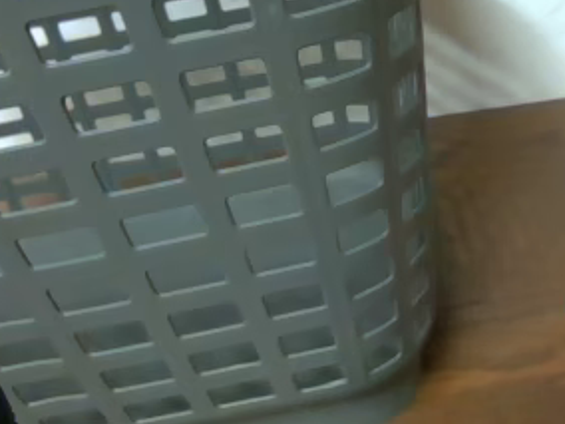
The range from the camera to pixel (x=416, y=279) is 28 cm.
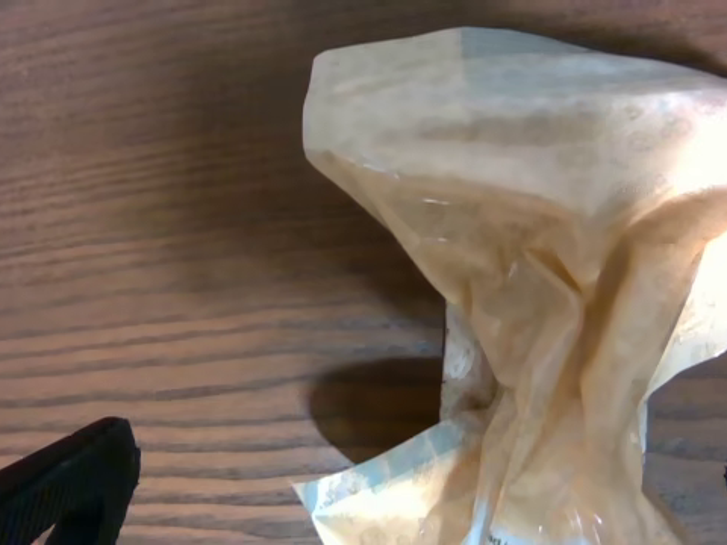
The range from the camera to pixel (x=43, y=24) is 17 cm.
